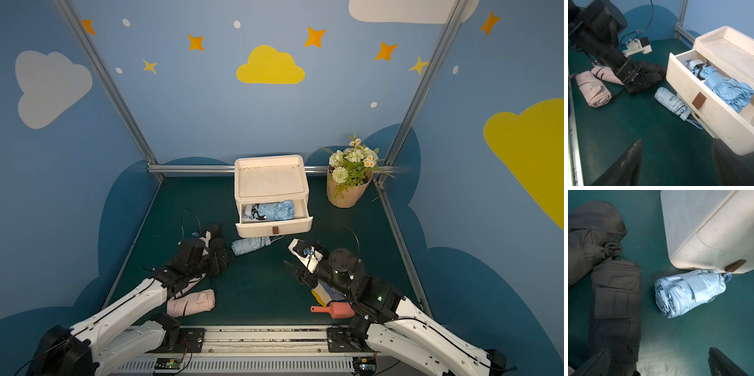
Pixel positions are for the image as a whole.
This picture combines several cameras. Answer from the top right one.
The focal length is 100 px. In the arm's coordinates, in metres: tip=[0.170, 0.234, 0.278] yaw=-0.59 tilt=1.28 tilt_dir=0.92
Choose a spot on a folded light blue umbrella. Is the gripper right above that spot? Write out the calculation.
Folded light blue umbrella: at (671, 101)
Spot straight below the gripper: (654, 185)
Error right in the picture ≈ 0.030 m
Error up in the picture ≈ 0.231 m
Picture right, in the arm's axes = (cos(yaw), sin(yaw)) = (cos(-0.59), sin(-0.59)) = (0.831, -0.556)
Picture up, in the arm's axes = (-sin(yaw), cos(yaw)) = (0.556, 0.831)
Move = error right × picture right + error up × picture up = 0.030 × (0.831, -0.556) + 0.231 × (0.556, 0.831) = (0.153, 0.175) m
Goal = tip + move = (0.170, 0.234) + (0.153, 0.175) = (0.323, 0.409) m
Length of the move = √(0.153² + 0.175²) = 0.232 m
Lined up (within 0.02 m)? 0.232 ≥ 0.02, so no
